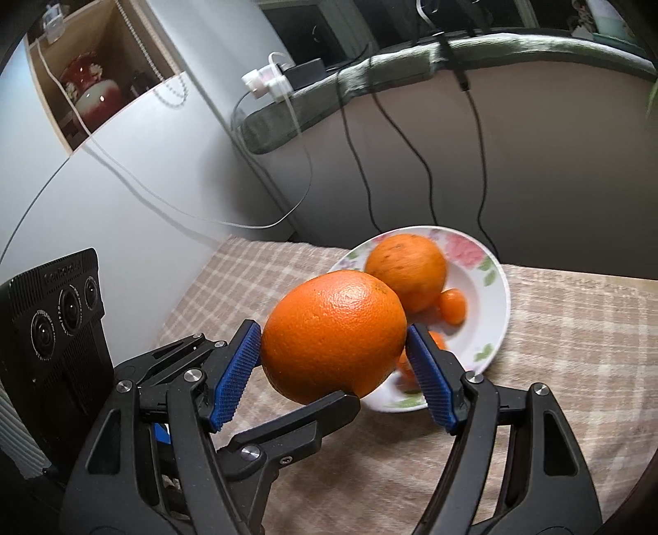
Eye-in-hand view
> Does the spot at x=517, y=306 lie farther from the camera than the spot at x=169, y=308? Yes or no?
no
> the camera and the flowered plate at x=500, y=288 more than 0.07 m apart? Yes or no?
yes
> Which lies at a shorter distance from the camera: the spot at x=520, y=185 or the spot at x=244, y=236?
the spot at x=520, y=185
> please estimate depth for the spot at x=416, y=146
0.300 m
